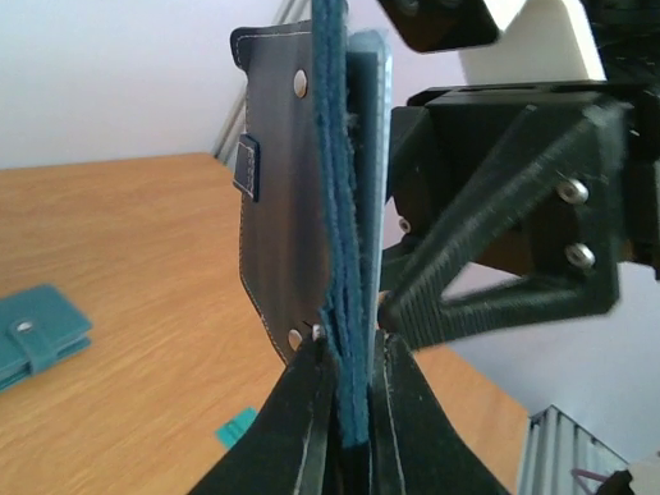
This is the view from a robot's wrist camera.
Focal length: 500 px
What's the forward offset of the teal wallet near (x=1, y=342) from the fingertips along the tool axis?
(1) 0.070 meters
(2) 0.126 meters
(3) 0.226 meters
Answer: (3)
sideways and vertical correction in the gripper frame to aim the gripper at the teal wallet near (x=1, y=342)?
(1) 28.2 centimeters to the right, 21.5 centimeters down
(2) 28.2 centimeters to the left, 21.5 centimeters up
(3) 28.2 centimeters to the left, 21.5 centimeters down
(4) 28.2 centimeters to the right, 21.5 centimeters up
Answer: (3)
